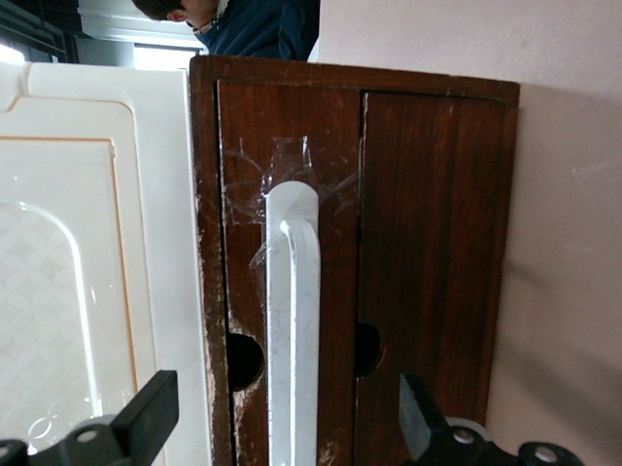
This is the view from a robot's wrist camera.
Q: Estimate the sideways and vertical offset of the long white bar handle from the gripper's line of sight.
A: Jog 0 cm to the right and 4 cm up.
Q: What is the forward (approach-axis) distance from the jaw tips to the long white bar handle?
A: Estimated 4 cm.
